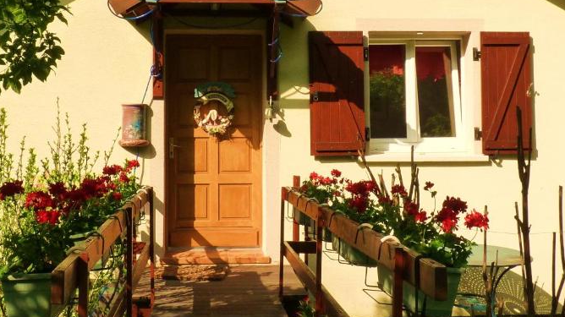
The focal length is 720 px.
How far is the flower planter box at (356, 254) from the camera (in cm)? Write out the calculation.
Endpoints: (332, 241), (375, 266)
Actual size ≈ 28.1 cm
Apparent size = √((375 - 332)² + (266 - 241)²) = 50 px
Distance = focal length × actual size / apparent size = 720 × 28.1 / 50 = 404.6 cm
